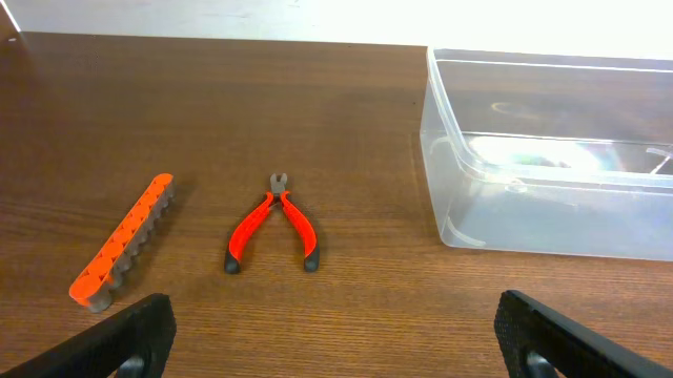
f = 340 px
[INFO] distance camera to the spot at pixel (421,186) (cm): 33.1
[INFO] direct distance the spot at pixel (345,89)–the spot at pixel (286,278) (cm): 29.3
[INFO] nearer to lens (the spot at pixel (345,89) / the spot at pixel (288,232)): spot at pixel (288,232)
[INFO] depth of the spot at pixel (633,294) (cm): 25.3
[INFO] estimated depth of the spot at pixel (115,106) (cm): 41.8
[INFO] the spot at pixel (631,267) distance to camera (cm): 27.1
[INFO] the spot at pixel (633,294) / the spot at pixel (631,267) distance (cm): 2.8
